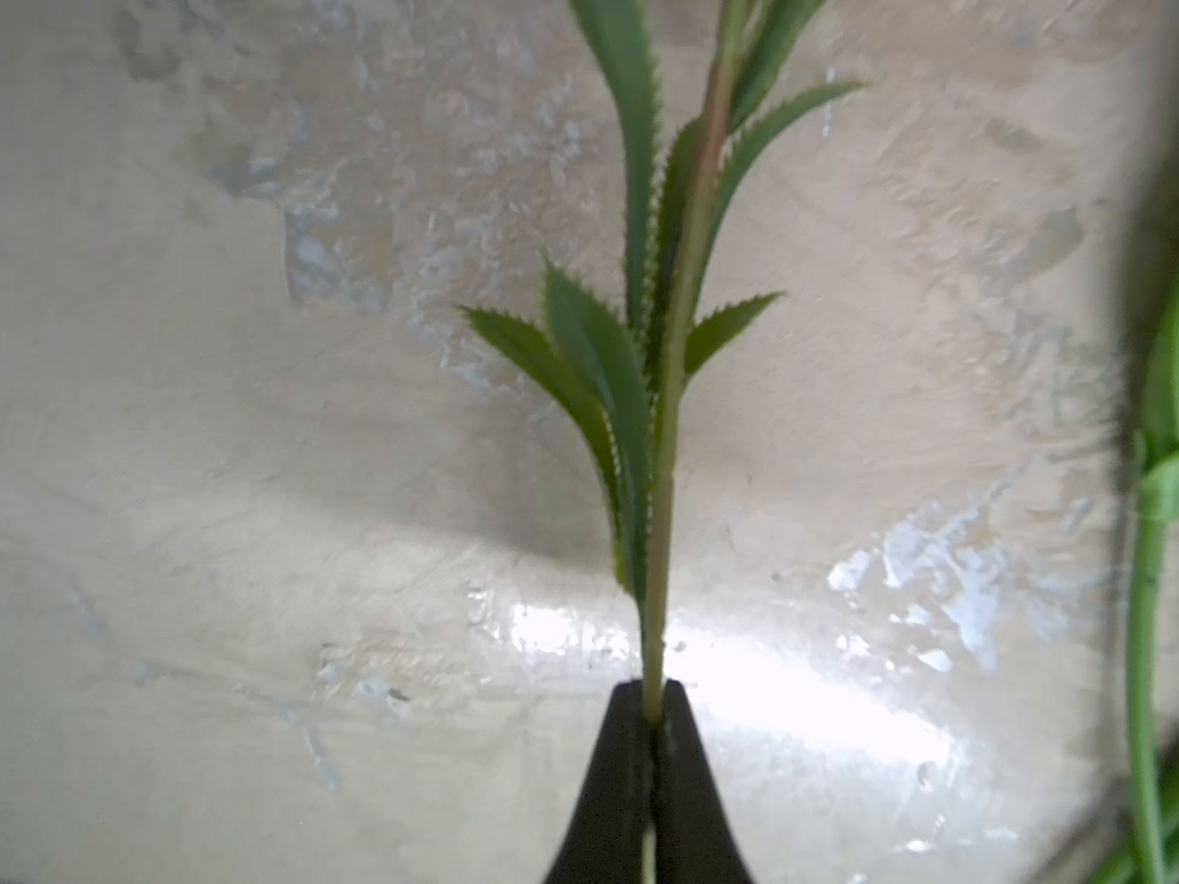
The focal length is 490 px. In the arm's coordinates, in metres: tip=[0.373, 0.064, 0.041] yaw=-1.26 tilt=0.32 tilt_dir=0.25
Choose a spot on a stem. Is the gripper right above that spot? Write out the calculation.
Stem: at (1153, 529)
Spot straight below the gripper: (640, 631)
Offset right in the image: about 0.115 m
Offset up in the image: about 0.026 m
Image right, in the arm's axes = (cos(yaw), sin(yaw)) = (cos(-1.26), sin(-1.26)) = (0.306, -0.952)
Image up, in the arm's axes = (-sin(yaw), cos(yaw)) = (0.952, 0.306)
Move = offset right * image right + offset up * image up = 0.115 * (0.306, -0.952) + 0.026 * (0.952, 0.306) = (0.060, -0.102) m
New position = tip + move = (0.373, 0.064) + (0.060, -0.102) = (0.433, -0.038) m
Distance to move = sqrt(0.060^2 + (-0.102)^2) = 0.118 m
Lined up (within 0.02 m)? 0.118 >= 0.02, so no
